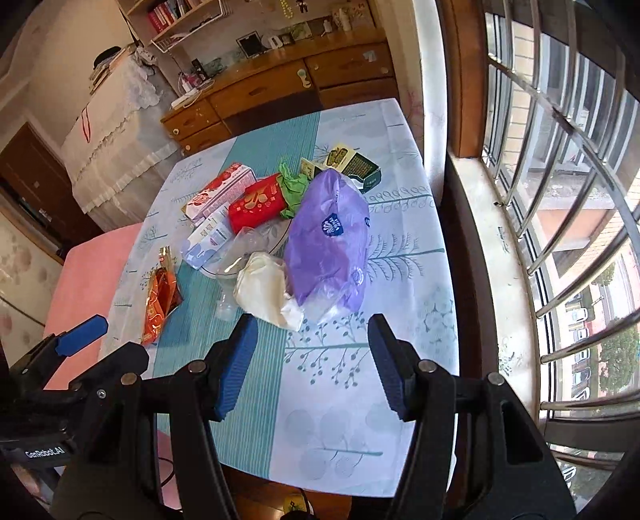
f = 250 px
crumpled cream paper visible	Yes
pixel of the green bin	Not visible
